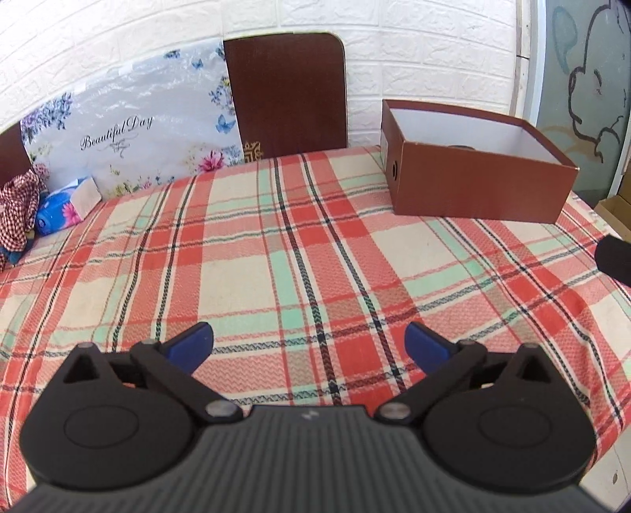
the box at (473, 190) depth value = 13.0 in
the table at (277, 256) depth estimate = 13.1 in
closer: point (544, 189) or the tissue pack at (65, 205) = point (544, 189)
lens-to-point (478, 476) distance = 1.4 in
